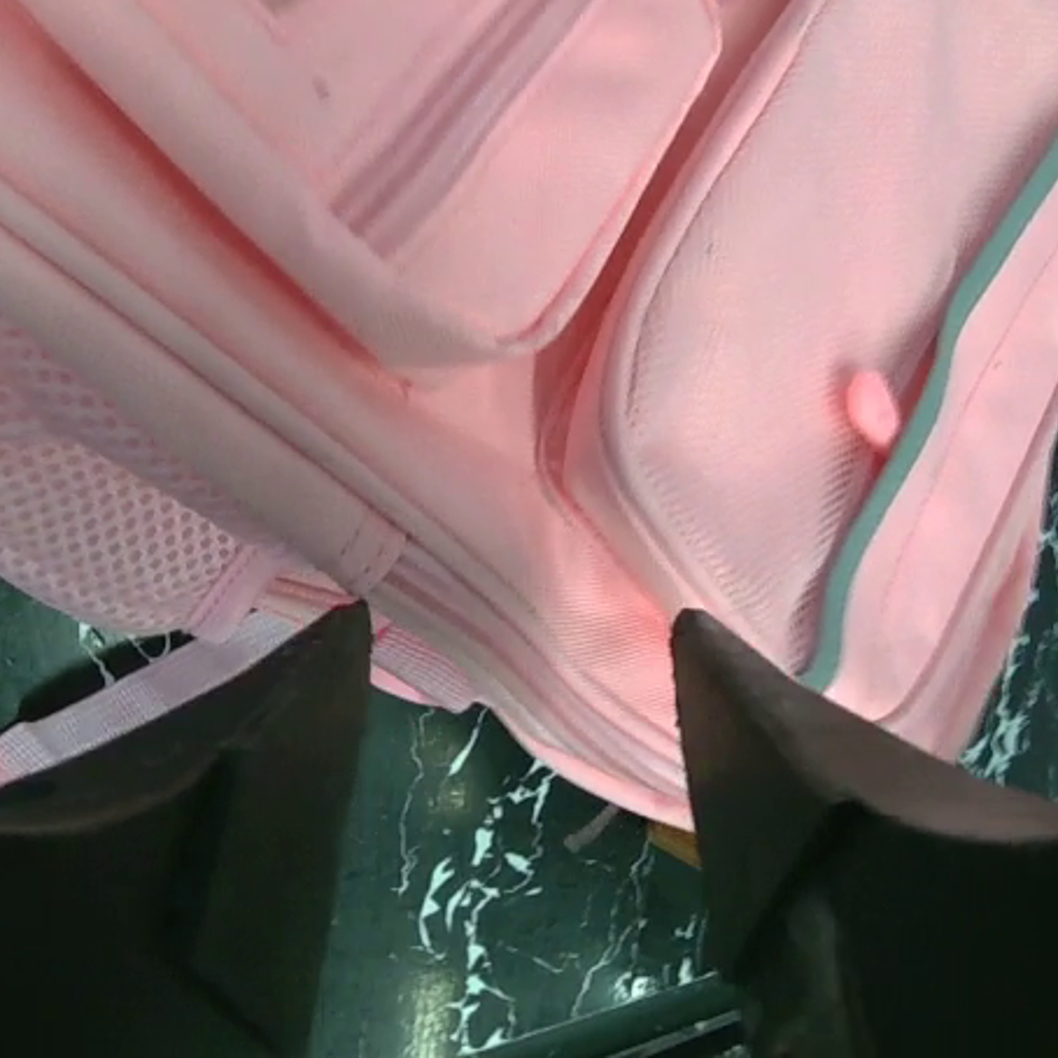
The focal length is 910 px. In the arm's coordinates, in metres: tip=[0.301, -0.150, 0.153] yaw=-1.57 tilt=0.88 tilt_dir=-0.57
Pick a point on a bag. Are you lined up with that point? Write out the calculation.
Bag: pixel (534, 294)
Where the gripper would land if lowered straight down: (423, 582)
Error right in the picture ≈ 0.023 m
Error up in the picture ≈ 0.056 m
Picture right, in the arm's axes = (cos(yaw), sin(yaw)) = (cos(-1.57), sin(-1.57)) = (0.001, -1.000)
Picture up, in the arm's axes = (-sin(yaw), cos(yaw)) = (1.000, 0.001)
Move = error right * picture right + error up * picture up = 0.023 * (0.001, -1.000) + 0.056 * (1.000, 0.001) = (0.056, -0.023) m
Target = tip + move = (0.301, -0.150) + (0.056, -0.023) = (0.357, -0.173) m
Distance to move = sqrt(0.056^2 + (-0.023)^2) = 0.061 m
Lined up (within 0.02 m)? 0.061 >= 0.02, so no
